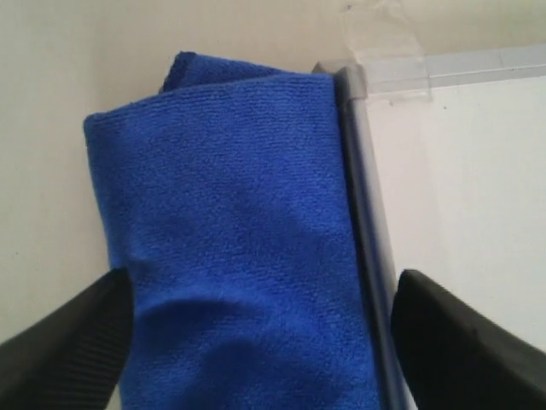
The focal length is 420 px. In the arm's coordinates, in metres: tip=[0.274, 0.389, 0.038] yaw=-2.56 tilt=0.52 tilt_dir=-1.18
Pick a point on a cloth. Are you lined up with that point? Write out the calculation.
Cloth: at (231, 255)
Going straight down, the gripper lands at: (269, 299)
Error right in the picture ≈ -0.012 m
Error up in the picture ≈ 0.013 m
Picture right, in the arm's axes = (cos(yaw), sin(yaw)) = (cos(-2.56), sin(-2.56)) = (-0.836, -0.549)
Picture up, in the arm's axes = (-sin(yaw), cos(yaw)) = (0.549, -0.836)
Move = error right · picture right + error up · picture up = -0.012 · (-0.836, -0.549) + 0.013 · (0.549, -0.836) = (0.017, -0.004) m
New position = tip + move = (0.274, 0.389) + (0.017, -0.004) = (0.291, 0.385) m
Distance to move = √(0.017² + (-0.004)²) = 0.017 m
Lined up (within 0.02 m)? 0.017 < 0.02, so yes
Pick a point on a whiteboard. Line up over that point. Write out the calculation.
Whiteboard: at (461, 187)
Going straight down, the gripper lands at: (269, 299)
Error right in the picture ≈ 0.076 m
Error up in the picture ≈ 0.040 m
Picture right, in the arm's axes = (cos(yaw), sin(yaw)) = (cos(-2.56), sin(-2.56)) = (-0.836, -0.549)
Picture up, in the arm's axes = (-sin(yaw), cos(yaw)) = (0.549, -0.836)
Move = error right · picture right + error up · picture up = 0.076 · (-0.836, -0.549) + 0.040 · (0.549, -0.836) = (-0.042, -0.075) m
New position = tip + move = (0.274, 0.389) + (-0.042, -0.075) = (0.232, 0.314) m
Distance to move = √((-0.042)² + (-0.075)²) = 0.086 m
Already lined up (within 0.02 m)? 0.086 ≥ 0.02, so no
